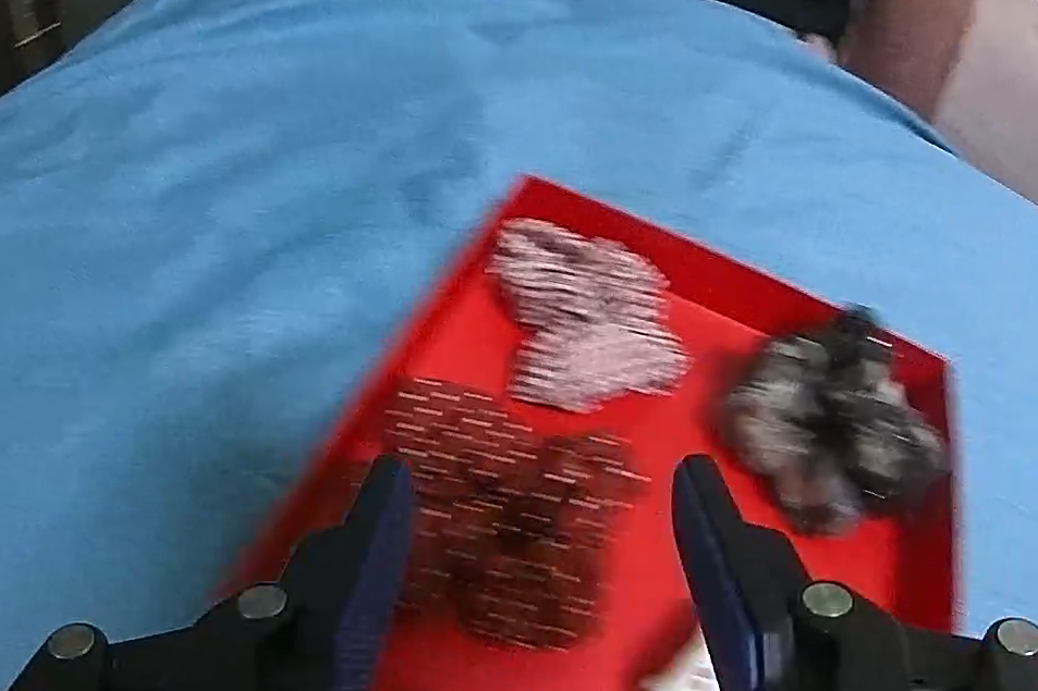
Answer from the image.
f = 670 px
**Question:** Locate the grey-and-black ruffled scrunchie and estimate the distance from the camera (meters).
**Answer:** 833,432, 0.237m

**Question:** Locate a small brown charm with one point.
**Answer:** I'd need a view that shows the small brown charm, and this one doesn't.

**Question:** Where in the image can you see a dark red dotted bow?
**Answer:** 517,530

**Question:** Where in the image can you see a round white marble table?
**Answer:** I can't tell, because I don't see any round white marble table.

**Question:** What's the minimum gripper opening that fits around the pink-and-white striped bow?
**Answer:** about 0.068m

